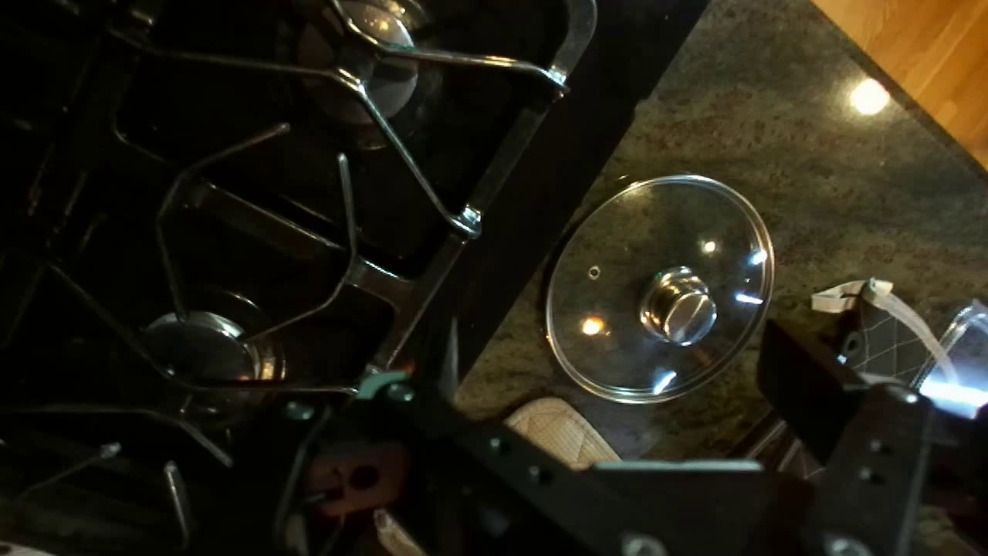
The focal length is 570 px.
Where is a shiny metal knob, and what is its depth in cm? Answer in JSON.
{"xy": [677, 310], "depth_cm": 40.8}
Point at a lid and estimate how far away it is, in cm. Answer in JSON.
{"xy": [664, 275], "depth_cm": 43.4}
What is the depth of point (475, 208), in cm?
37.0
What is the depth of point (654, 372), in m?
0.49
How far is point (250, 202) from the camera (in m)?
0.34
